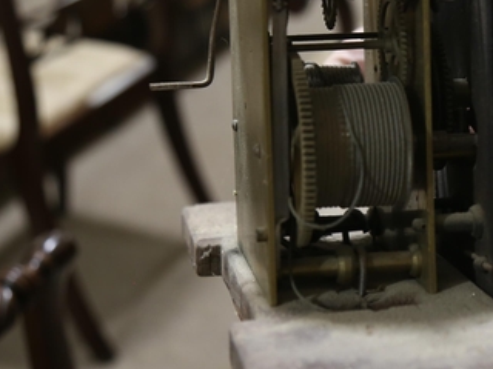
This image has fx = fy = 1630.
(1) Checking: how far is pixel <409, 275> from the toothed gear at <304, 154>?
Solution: ~3.2 in.
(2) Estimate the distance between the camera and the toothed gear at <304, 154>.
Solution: ~26.3 in.
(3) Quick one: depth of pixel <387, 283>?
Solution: ~27.7 in.
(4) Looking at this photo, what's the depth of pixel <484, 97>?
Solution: ~27.7 in.
